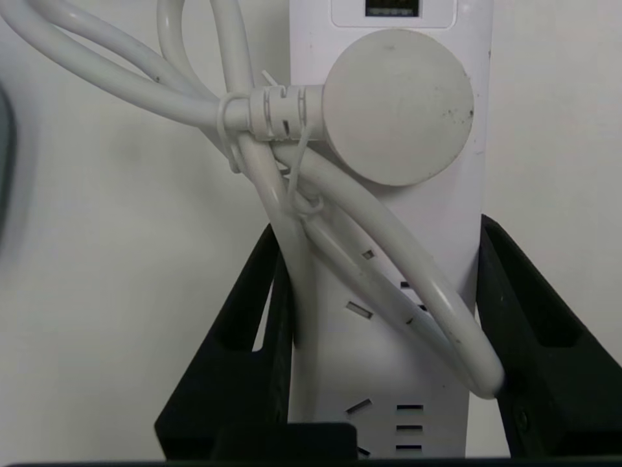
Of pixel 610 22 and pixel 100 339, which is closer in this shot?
pixel 610 22

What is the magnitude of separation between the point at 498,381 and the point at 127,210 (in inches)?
8.18

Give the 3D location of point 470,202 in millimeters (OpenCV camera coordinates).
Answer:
(44, -8, 111)

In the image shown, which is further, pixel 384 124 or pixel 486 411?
pixel 486 411

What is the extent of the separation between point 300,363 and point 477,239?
62mm

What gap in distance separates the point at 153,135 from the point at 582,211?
0.707 ft

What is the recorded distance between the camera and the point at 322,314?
11.9 cm

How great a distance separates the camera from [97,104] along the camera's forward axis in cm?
23.0

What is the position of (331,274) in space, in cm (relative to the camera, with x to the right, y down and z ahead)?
(0.6, 1.1, 11.6)

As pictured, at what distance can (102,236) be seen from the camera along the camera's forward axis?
0.243 metres

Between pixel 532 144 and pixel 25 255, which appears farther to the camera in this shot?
pixel 25 255

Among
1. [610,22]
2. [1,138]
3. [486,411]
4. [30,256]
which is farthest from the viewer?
[30,256]

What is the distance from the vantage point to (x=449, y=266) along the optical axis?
11.6cm

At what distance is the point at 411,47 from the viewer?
3.53 inches

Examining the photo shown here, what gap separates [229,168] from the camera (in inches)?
8.62

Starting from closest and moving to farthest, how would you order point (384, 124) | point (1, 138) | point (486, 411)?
point (384, 124) < point (486, 411) < point (1, 138)

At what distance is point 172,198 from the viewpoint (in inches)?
9.01

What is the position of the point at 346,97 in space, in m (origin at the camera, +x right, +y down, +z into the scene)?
(0.008, -0.030, 0.092)

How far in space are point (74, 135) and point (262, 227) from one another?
0.378 feet

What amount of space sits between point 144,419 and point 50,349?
71 millimetres

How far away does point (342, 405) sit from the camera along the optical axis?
0.407ft

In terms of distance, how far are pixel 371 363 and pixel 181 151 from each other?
156 millimetres

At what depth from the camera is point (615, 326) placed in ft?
0.609
